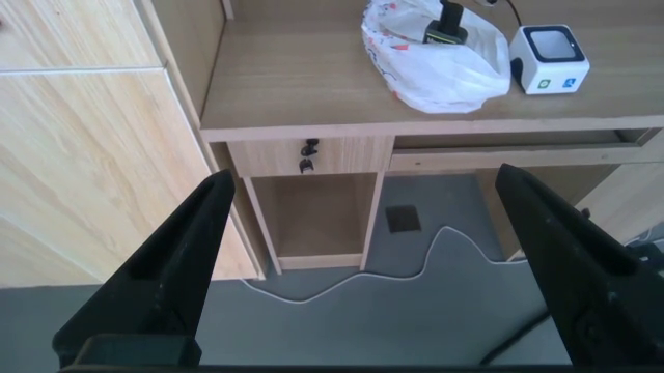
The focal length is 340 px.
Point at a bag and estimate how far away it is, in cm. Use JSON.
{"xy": [443, 77], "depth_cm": 53.0}
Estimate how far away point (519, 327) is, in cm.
106.5
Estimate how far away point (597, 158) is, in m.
0.696
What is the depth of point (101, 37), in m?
0.416
